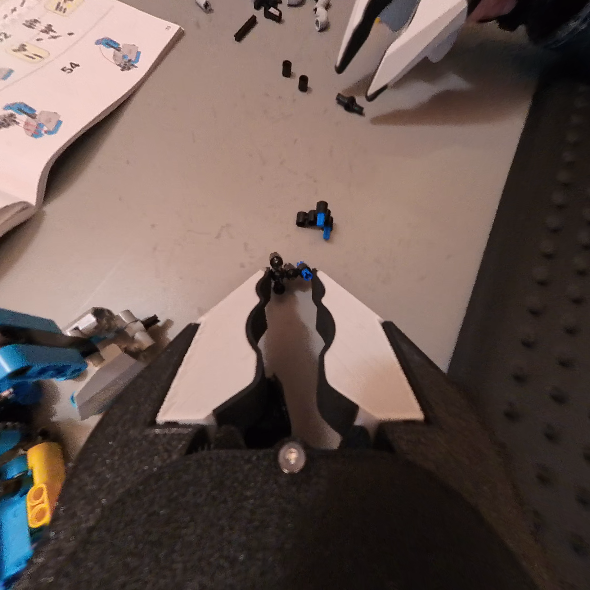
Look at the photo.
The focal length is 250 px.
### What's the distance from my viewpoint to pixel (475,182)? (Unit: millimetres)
199 millimetres

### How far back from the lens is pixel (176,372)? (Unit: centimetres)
7.4 centimetres

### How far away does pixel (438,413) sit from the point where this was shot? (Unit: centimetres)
6.4 centimetres

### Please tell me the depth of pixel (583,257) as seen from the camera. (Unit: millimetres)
166 millimetres

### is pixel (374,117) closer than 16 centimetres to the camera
no

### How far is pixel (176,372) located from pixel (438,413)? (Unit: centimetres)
7.3 centimetres

